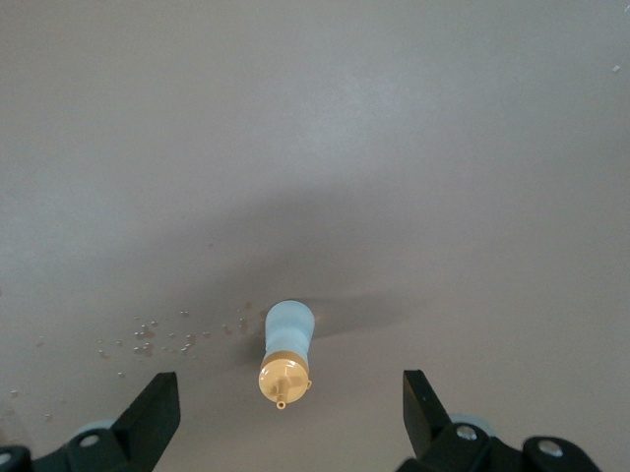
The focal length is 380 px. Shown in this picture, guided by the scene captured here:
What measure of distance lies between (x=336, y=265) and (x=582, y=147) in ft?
1.231

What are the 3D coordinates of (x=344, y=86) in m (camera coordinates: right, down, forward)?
(0.035, -0.198, 0.497)

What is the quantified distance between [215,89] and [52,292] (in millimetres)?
370

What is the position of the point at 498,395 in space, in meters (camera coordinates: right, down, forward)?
(0.283, 0.247, 0.590)

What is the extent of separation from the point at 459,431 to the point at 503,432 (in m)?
0.617

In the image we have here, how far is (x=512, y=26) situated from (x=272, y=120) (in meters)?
0.333

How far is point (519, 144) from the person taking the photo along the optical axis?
516mm

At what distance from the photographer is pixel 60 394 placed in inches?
22.59

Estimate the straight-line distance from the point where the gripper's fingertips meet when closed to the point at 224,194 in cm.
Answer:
39.4

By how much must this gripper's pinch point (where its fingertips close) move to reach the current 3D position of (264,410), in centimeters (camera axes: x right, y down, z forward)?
(-7.1, 20.8, 42.2)

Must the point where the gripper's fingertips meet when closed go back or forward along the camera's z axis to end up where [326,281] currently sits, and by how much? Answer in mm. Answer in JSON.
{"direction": "forward", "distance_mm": 385}

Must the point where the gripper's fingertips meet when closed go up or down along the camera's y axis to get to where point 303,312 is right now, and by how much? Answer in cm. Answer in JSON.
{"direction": "down", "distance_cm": 4.6}

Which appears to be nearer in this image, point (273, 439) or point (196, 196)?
point (196, 196)

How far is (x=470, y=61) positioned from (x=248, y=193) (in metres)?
0.340

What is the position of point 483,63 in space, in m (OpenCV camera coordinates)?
(0.218, -0.228, 0.495)

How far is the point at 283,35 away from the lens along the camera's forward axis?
0.484m

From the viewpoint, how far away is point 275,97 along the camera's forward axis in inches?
19.62

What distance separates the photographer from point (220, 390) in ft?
1.895

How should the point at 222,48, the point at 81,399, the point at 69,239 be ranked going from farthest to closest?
1. the point at 81,399
2. the point at 69,239
3. the point at 222,48

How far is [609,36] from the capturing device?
1.611ft

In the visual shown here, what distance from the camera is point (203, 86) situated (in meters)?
0.494

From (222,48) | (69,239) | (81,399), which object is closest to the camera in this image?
(222,48)

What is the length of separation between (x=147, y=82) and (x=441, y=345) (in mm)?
553

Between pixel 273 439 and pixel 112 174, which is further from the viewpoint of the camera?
pixel 273 439

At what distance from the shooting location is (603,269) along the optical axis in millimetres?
553

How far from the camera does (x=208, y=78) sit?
49.2cm
